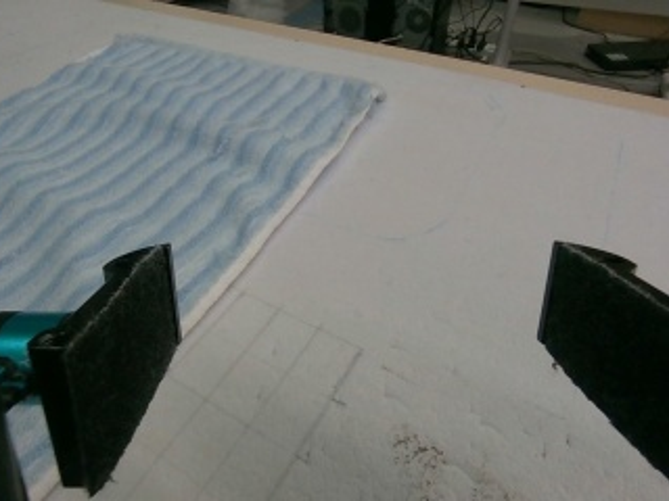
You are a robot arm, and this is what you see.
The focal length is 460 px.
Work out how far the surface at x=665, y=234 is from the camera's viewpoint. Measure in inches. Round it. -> about 9 in
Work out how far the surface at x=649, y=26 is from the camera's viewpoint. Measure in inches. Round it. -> about 76 in
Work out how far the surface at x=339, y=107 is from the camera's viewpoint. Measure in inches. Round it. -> about 12 in
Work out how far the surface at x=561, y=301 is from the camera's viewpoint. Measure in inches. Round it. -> about 4 in
